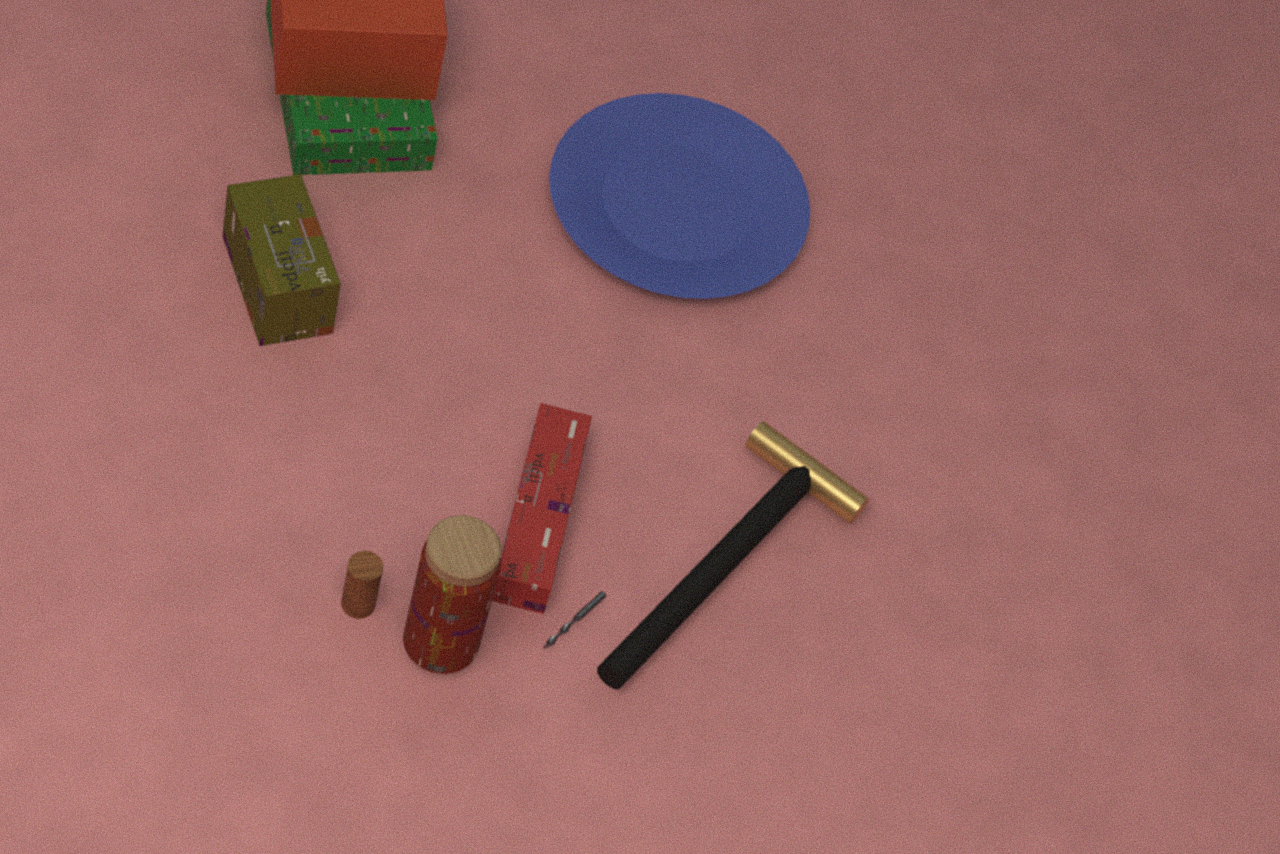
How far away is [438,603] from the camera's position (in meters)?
2.051

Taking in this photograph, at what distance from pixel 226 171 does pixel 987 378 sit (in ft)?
2.244

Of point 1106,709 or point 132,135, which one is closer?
point 1106,709

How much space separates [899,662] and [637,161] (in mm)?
539

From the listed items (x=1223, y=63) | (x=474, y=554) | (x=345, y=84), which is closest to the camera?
(x=474, y=554)

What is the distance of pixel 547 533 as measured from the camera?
218.3cm

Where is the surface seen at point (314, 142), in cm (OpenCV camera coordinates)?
(-27.9, -24.4, 236.4)

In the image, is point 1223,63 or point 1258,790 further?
point 1223,63

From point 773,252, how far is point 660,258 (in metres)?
0.101

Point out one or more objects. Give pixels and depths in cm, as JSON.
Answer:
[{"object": "hammer", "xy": [736, 545], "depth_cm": 222.5}, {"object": "box", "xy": [280, 259], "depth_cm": 225.2}]

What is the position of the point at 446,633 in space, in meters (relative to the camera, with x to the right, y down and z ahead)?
(-0.146, 0.156, 2.080)

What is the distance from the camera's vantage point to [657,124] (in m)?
2.495

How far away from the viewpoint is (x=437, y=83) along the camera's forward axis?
2.398 meters

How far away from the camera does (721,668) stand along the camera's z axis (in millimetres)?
2185

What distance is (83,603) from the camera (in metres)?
2.113

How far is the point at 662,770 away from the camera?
2.122m

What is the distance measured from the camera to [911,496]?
231.8cm

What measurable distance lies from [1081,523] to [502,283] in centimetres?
53.3
